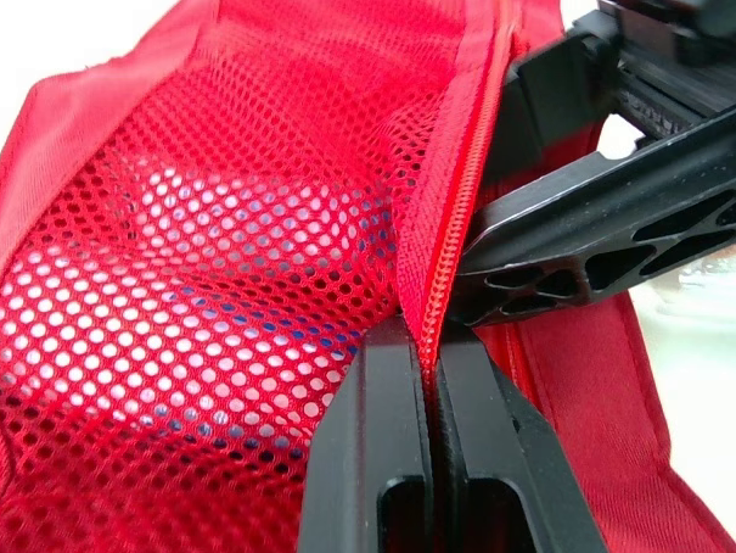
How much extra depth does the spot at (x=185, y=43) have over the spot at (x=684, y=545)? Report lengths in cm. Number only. 6.2
